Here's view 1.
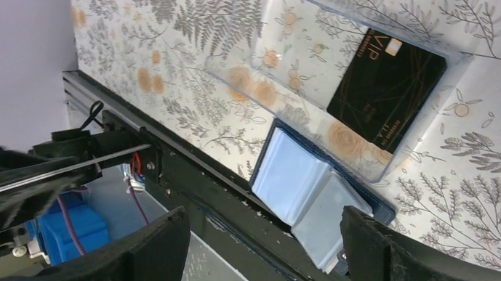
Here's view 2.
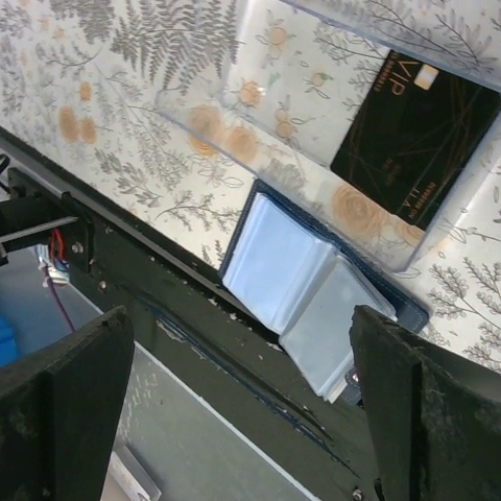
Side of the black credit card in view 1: right.
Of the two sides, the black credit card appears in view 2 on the right.
